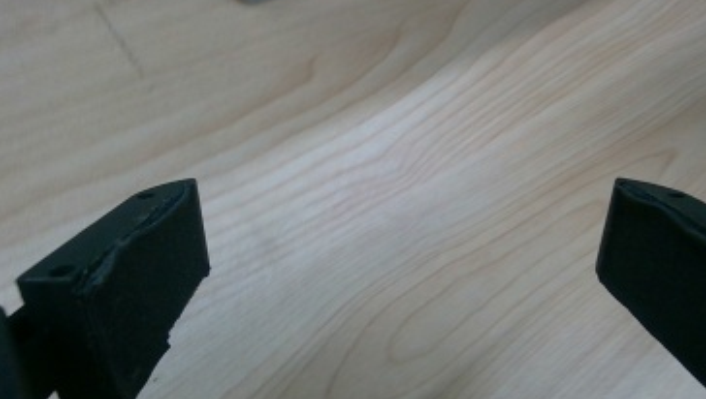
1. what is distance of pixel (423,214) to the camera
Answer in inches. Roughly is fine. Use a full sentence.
The camera is separated from pixel (423,214) by 6 in.
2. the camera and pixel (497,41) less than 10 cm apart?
no
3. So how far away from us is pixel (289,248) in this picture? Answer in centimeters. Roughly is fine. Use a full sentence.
The camera sees pixel (289,248) at a depth of 14 cm.
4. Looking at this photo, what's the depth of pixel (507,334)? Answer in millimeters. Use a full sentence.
Seen from the camera, pixel (507,334) lies at a depth of 131 mm.
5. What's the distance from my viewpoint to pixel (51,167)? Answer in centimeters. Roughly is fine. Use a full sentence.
In this image, the depth of pixel (51,167) is roughly 16 cm.
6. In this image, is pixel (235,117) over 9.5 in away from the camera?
no
